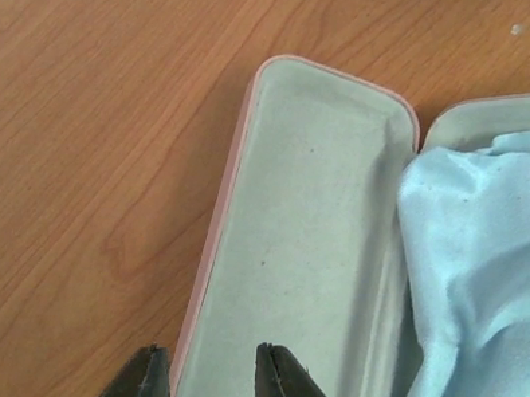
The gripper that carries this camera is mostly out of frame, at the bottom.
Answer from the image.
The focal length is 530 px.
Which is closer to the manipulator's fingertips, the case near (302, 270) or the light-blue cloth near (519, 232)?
case
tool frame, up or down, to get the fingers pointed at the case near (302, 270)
down
